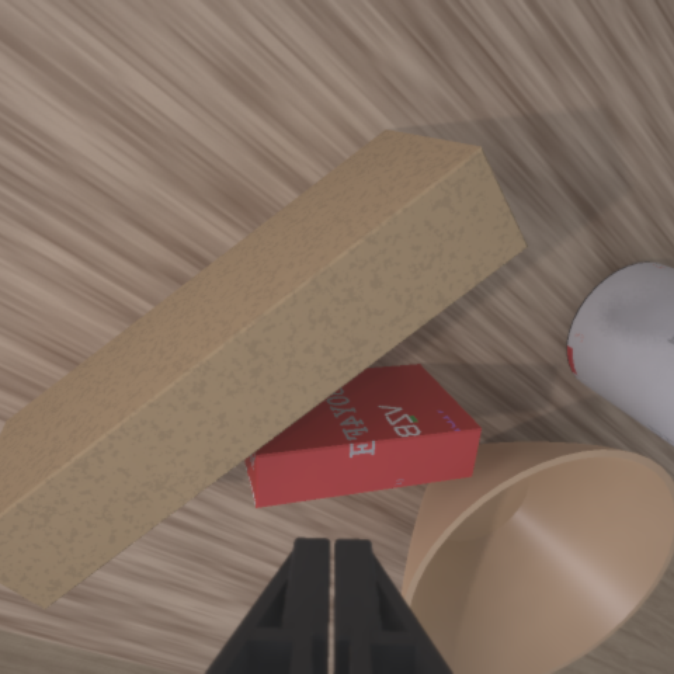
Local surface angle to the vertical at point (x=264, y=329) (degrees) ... 90
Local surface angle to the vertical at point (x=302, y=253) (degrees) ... 0
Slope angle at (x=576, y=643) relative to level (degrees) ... 66
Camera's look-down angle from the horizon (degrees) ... 60
